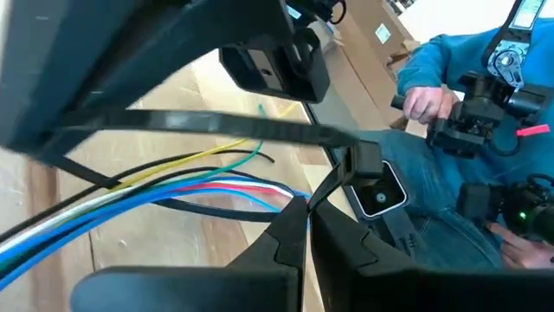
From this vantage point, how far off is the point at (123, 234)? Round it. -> The point at (123, 234) is at a depth of 0.14 m.
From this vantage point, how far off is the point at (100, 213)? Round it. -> The point at (100, 213) is at a depth of 0.12 m.
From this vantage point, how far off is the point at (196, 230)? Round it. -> The point at (196, 230) is at a depth of 0.17 m.
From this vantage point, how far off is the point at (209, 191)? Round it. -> The point at (209, 191) is at a depth of 0.18 m.
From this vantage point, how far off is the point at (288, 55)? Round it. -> The point at (288, 55) is at a depth of 0.13 m.
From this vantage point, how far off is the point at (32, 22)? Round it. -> The point at (32, 22) is at a depth of 0.06 m.
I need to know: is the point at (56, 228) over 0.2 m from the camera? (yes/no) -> No
